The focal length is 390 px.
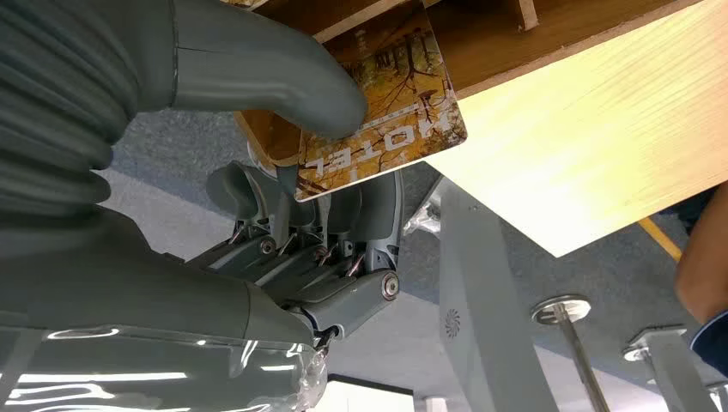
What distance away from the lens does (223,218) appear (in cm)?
141.6

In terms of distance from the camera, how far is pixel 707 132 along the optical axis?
0.347 m
